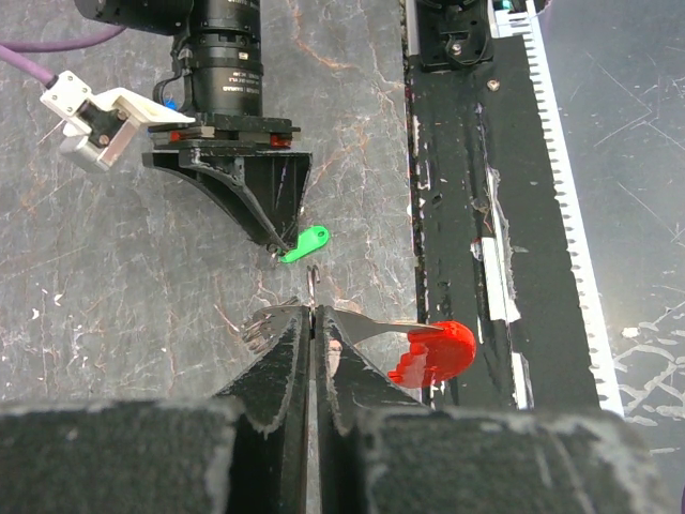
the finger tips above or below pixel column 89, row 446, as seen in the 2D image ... above
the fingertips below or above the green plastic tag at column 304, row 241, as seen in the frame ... below
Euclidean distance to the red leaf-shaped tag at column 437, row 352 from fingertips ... 64 millimetres
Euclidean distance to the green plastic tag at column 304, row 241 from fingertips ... 255 millimetres
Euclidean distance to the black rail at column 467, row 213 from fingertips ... 278 millimetres
